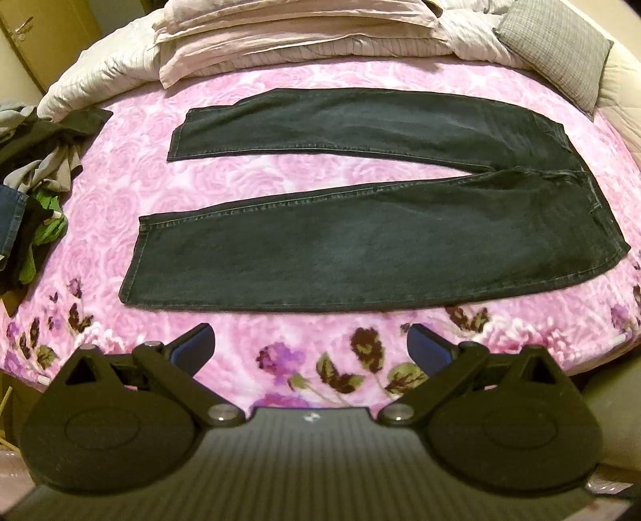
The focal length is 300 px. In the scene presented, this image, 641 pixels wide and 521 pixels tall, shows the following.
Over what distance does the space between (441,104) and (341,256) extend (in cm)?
43.7

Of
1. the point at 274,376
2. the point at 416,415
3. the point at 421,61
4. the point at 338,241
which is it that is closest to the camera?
the point at 416,415

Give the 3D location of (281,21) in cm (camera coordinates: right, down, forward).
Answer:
(-7.8, -56.7, 55.4)

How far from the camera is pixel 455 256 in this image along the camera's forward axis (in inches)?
16.03

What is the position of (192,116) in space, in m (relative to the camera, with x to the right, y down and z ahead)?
(-0.283, -0.329, 0.603)

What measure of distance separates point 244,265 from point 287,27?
0.583 m

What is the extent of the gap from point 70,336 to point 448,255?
0.651 meters

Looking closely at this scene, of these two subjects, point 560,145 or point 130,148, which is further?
point 130,148

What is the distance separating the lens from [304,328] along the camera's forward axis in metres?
0.384

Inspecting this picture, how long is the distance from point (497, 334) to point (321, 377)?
253 millimetres

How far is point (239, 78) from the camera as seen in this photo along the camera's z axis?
653mm

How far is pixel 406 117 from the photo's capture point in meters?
0.551

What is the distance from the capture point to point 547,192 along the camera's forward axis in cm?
43.8

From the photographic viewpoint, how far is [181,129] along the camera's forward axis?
585 millimetres

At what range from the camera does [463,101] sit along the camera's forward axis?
559 millimetres

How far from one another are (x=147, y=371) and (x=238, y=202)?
428 mm

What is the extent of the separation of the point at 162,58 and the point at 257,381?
2.680 feet

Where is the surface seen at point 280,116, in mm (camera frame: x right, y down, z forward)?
(-70, -291, 571)

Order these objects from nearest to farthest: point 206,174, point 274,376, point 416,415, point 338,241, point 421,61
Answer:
1. point 416,415
2. point 274,376
3. point 338,241
4. point 206,174
5. point 421,61

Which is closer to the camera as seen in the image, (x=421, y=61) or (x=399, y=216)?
(x=399, y=216)

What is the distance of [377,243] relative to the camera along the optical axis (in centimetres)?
42.7

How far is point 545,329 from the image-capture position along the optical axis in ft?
1.142

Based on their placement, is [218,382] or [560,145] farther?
[560,145]
